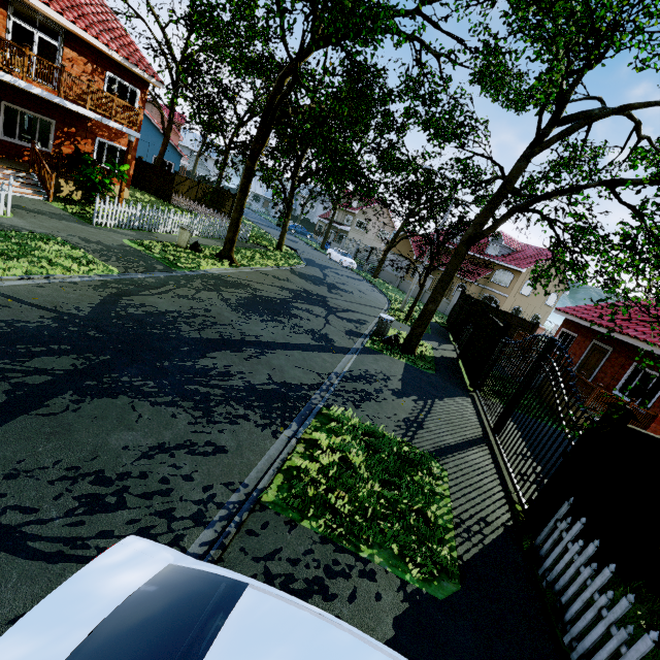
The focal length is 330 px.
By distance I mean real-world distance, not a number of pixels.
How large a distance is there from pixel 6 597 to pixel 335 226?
5619 centimetres

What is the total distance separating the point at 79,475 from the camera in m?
3.75

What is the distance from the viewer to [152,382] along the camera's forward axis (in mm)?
5734

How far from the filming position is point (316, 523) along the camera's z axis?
14.2 feet

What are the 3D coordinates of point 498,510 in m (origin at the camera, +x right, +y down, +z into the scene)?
(3.02, 3.24, 5.91)

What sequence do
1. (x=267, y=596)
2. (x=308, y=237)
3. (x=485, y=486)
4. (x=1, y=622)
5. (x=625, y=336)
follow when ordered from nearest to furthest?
(x=267, y=596)
(x=1, y=622)
(x=485, y=486)
(x=625, y=336)
(x=308, y=237)

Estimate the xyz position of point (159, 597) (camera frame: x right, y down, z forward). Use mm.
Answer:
(-1104, 1731, 2135)

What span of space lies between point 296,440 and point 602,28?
41.1ft

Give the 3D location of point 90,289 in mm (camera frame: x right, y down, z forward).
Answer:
(-5875, -998, 8086)

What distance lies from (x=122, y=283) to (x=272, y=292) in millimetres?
6102

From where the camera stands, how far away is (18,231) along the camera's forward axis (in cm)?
937

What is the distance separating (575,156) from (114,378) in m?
16.7

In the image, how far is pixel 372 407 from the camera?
7.86 metres

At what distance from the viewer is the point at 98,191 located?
557 inches

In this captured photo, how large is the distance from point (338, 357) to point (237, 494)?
20.5ft

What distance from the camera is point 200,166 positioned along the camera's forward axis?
65.6 m

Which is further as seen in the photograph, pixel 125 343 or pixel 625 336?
pixel 625 336

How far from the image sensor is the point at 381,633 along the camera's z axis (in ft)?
11.0

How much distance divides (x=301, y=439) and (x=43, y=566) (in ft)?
11.8

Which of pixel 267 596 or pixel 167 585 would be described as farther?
pixel 167 585

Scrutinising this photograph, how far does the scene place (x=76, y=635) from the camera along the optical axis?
1831 mm

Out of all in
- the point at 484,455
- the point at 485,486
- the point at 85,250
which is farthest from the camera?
the point at 85,250

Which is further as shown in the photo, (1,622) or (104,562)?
(1,622)
